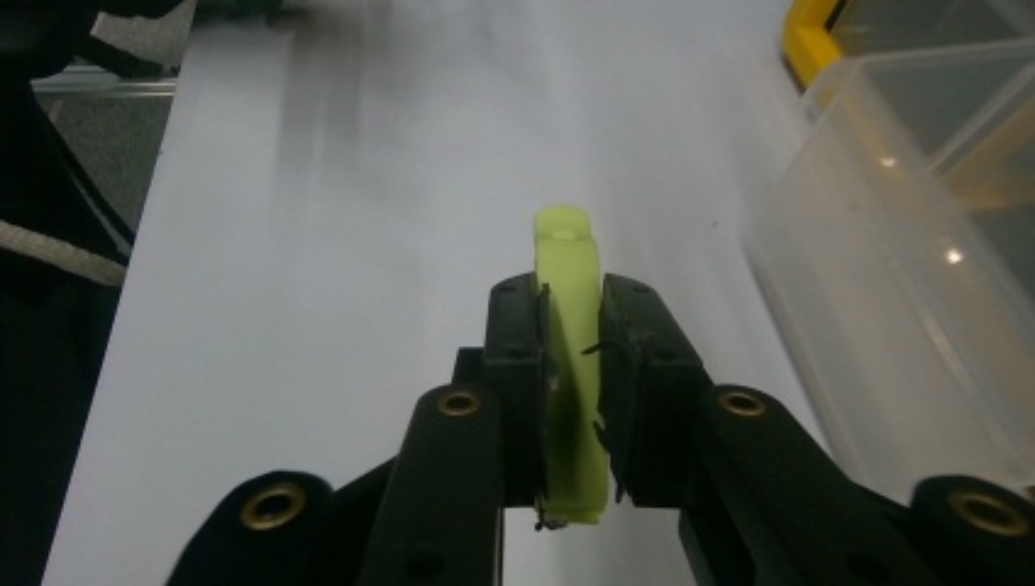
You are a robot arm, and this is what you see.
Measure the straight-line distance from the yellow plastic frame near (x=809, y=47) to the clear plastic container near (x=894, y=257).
8 inches.
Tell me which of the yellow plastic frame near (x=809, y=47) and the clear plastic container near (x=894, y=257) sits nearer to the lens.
The clear plastic container.
